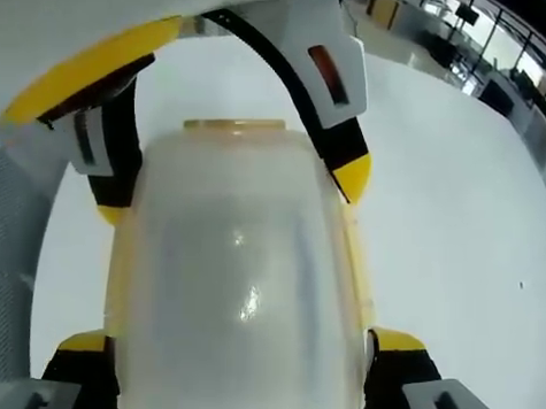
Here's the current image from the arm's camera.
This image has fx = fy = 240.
Work out which of point (401, 296) and the container at (236, 291) is closer to the camera.
The container at (236, 291)
Which of point (408, 84) and point (220, 93) is at the greater distance from the camera?
Point (408, 84)
Camera-to-point (440, 278) range (centimeters)?
18.8 centimeters
quick check: point (231, 97) or point (290, 350) closer to cam?
Point (290, 350)
camera to point (237, 305) distance pls
[centimeters]
13.3 centimeters
